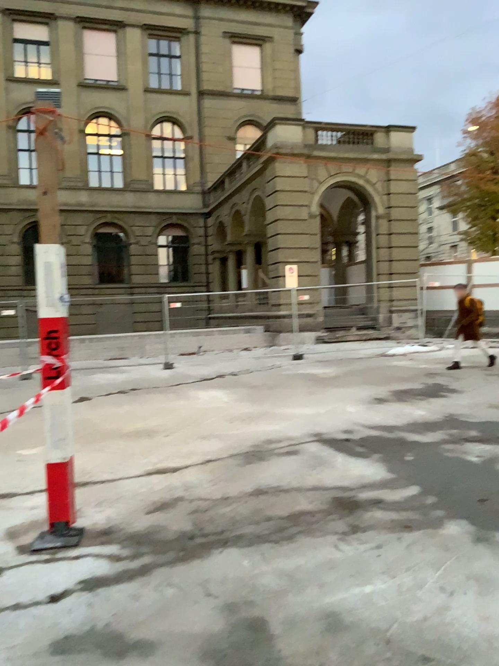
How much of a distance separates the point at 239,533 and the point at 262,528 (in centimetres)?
17

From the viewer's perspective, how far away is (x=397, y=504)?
3934 millimetres

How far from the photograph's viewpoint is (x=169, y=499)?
437cm

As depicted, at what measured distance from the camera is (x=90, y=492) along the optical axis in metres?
4.64

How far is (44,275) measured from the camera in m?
3.76

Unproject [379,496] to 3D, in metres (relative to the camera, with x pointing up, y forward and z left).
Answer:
(-1.27, 4.11, -0.97)

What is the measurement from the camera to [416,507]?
387cm

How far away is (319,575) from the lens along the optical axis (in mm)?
2992

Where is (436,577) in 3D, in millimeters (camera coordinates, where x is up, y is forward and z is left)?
(-1314, 2885, -983)

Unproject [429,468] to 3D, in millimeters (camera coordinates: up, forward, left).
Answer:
(-1197, 4641, -1516)

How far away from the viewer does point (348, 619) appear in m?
2.56

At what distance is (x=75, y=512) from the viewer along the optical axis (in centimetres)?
419

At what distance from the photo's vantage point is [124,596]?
9.53 feet

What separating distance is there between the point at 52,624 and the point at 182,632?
2.17 feet
